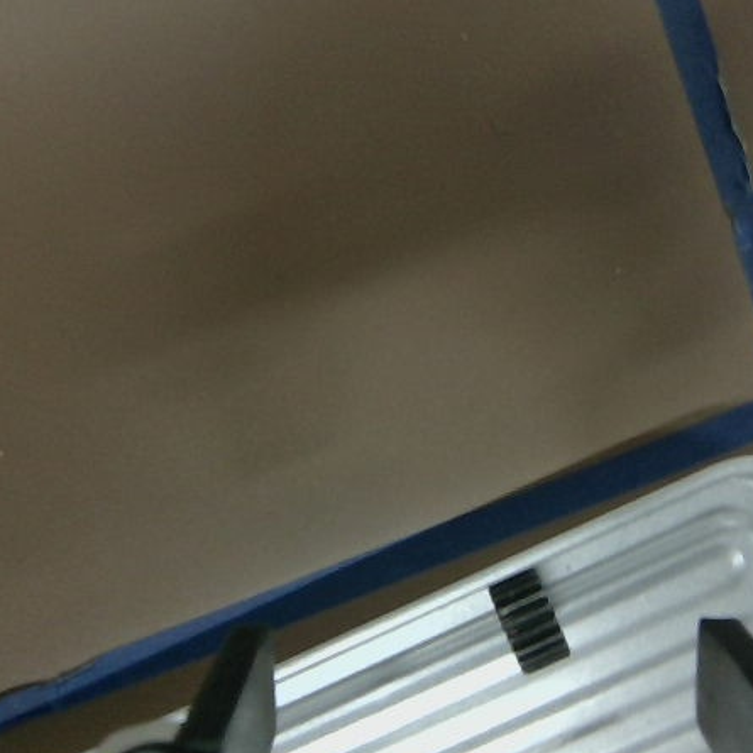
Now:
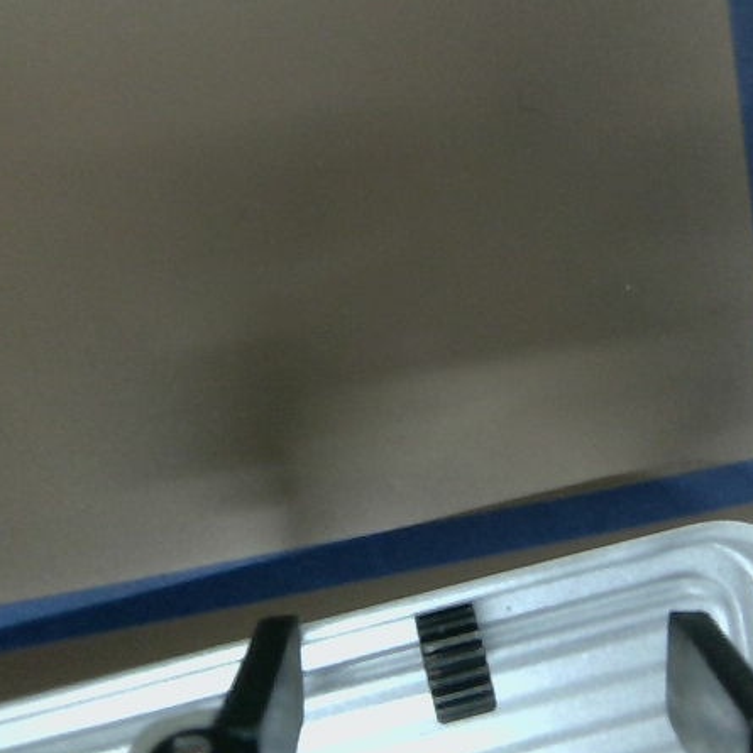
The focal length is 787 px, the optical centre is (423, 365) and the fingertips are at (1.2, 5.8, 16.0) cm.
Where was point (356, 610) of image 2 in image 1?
[435, 591]
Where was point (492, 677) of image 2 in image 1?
[562, 628]
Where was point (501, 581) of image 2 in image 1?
[555, 544]
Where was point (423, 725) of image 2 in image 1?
[511, 679]
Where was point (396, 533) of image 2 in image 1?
[459, 520]
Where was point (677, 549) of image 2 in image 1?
[706, 489]
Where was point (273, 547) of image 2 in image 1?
[355, 550]
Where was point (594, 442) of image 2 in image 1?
[615, 409]
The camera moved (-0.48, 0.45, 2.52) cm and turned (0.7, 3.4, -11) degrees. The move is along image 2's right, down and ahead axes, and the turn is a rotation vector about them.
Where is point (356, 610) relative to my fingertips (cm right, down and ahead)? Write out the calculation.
Same point in image 1: (435, 591)
Lens distortion: small
With the camera's turn undone = (435, 591) rotated by (-0.7, -3.4, 11) degrees = (344, 596)
Shift in y = 596 - 610 = -14 px
Pixels from centre = 596 - 365 = 231 px
Depth = (focal length * move down - pixels from centre * move ahead) / shift = (787 * 0.45 - 231 * 2.52) / (-14) = (354.15 - 582.12) / (-14) = -227.97 / (-14) = 16.3 cm
Right of the camera = (x - centre x) * depth / focal length = (356 - 423) * 16.3 / 787 = -1.4 cm
Down from the camera = (y - centre y) * depth / focal length = (610 - 365) * 16.3 / 787 = 5.1 cm
From the fingertips = (right, down, depth) - fingertips = (-1.4, 5.1, 16.3) - (1.2, 5.8, 16.0) = (-2.6, -0.7, 0.3) cm
Is that point where the fingertips would close? maybe
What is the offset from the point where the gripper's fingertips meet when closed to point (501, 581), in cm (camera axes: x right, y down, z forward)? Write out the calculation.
Same point in image 1: (555, 544)
Lens distortion: small
With the camera's turn undone = (555, 544) rotated by (-0.7, -3.4, 11) degrees = (471, 570)
Shift in x = 471 - 501 = -30 px
Pixels from centre = 471 - 423 = 48 px
Depth = (focal length * move right - pixels from centre * move ahead) / shift = (787 * (-0.48) - 48 * 2.52) / (-30) = (-377.76 - 120.96) / (-30) = -498.72 / (-30) = 16.6 cm
Right of the camera = (x - centre x) * depth / focal length = (501 - 423) * 16.6 / 787 = 1.6 cm
Down from the camera = (y - centre y) * depth / focal length = (581 - 365) * 16.6 / 787 = 4.6 cm
From the fingertips = (right, down, depth) - fingertips = (1.6, 4.6, 16.6) - (1.2, 5.8, 16.0) = (0.4, -1.2, 0.6) cm
Is that point where the fingertips would close? maybe
